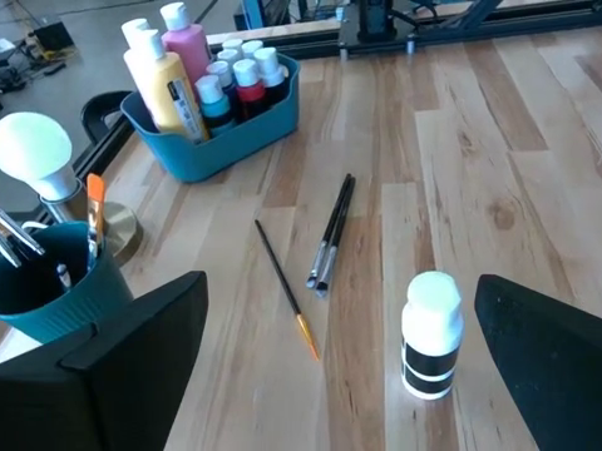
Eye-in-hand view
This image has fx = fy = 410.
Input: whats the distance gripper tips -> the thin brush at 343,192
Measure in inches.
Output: Approx. 13in.
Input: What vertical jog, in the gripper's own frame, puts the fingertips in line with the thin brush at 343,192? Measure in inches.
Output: 2in down.
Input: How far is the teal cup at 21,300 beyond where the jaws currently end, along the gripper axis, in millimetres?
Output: Approx. 150mm.
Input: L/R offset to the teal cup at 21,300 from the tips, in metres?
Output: 0.21m to the left.
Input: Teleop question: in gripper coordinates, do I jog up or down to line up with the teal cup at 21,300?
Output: Down.
